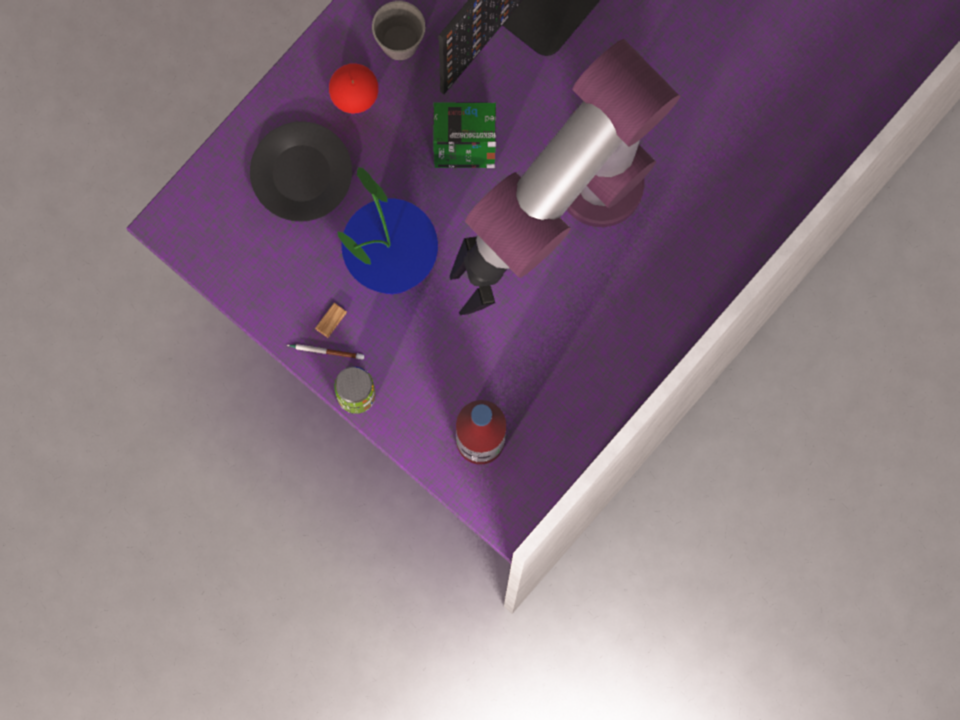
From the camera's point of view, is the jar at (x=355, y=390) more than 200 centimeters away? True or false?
True.
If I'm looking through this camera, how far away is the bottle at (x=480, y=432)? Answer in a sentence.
It's about 457 centimeters away.
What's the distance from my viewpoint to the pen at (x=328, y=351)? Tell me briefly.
481 centimeters, roughly.
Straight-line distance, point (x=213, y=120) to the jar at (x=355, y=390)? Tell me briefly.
Approximately 112 centimeters.
